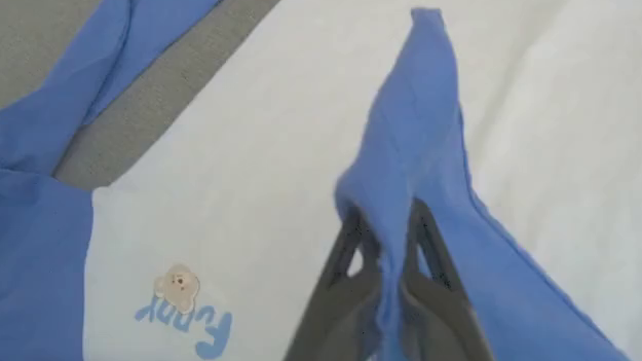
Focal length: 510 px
Depth reading at point (157, 3)? Reply in plain English.

In camera coordinates, point (157, 3) has a depth of 14.7 inches.

distance from camera to point (106, 315)? Reply in plain English.

The distance from the camera to point (106, 315) is 10.9 inches.

Point (133, 181) and point (24, 42): which one is nearer to the camera? Reply in plain English.

Out of point (133, 181) and point (24, 42), closest to the camera is point (133, 181).

Tell me how far into the scene point (82, 313) sits, measured from the camera. Reply in plain English.

Point (82, 313) is at a depth of 11.0 inches.

depth of point (8, 316)
Reply in plain English.

Point (8, 316) has a depth from the camera of 11.0 inches.

Tell me the distance between point (205, 338) and point (82, 313). Reply in plain English.

The 3D distance between point (205, 338) and point (82, 313) comes to 2.9 inches.

How much distance separates the camera from point (205, 338)? Reply in plain English.

The distance between the camera and point (205, 338) comes out to 10.1 inches.

How far is point (24, 42) away from point (157, 3)? Reply in plain English.

In the real scene, point (24, 42) and point (157, 3) are separated by 4.5 inches, point to point.

